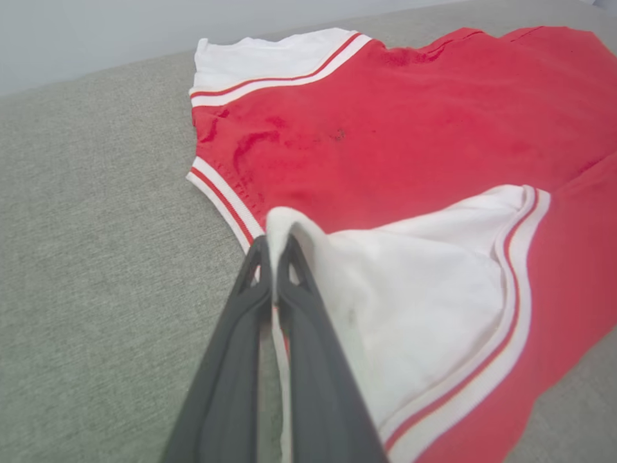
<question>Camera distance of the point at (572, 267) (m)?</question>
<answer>Estimated at 0.178 m.</answer>
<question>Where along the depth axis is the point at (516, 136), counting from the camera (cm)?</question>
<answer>23.1 cm from the camera.</answer>
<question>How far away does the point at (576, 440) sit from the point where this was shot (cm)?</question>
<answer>The point at (576, 440) sits about 13.8 cm away.</answer>
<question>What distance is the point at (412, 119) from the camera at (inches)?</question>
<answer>Depth: 9.2 in.</answer>
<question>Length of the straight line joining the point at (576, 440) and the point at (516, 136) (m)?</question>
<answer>Around 0.188 m, point to point.</answer>
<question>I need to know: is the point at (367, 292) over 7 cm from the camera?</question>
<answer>yes</answer>
